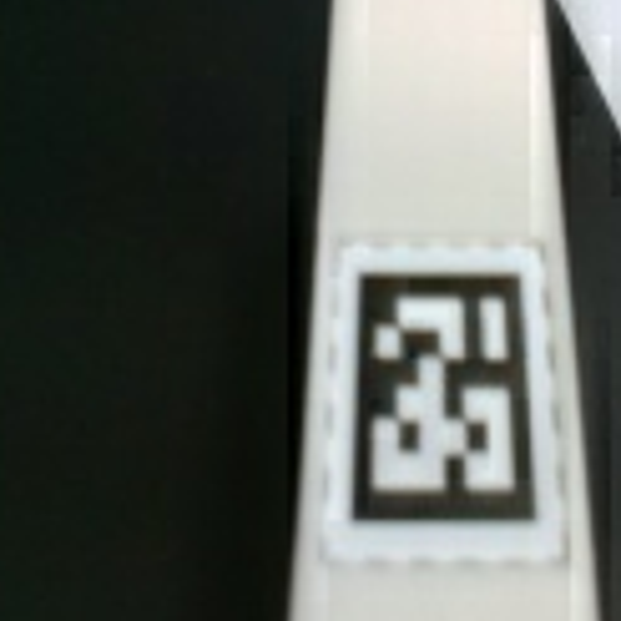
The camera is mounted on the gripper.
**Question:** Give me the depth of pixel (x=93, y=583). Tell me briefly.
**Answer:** In this image, the depth of pixel (x=93, y=583) is roughly 11.9 cm.

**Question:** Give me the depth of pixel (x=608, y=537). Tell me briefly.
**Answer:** In this image, the depth of pixel (x=608, y=537) is roughly 11.1 cm.

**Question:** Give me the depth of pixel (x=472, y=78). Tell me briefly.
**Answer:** In this image, the depth of pixel (x=472, y=78) is roughly 10.6 cm.

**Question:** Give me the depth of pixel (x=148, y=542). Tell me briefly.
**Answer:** In this image, the depth of pixel (x=148, y=542) is roughly 12.0 cm.

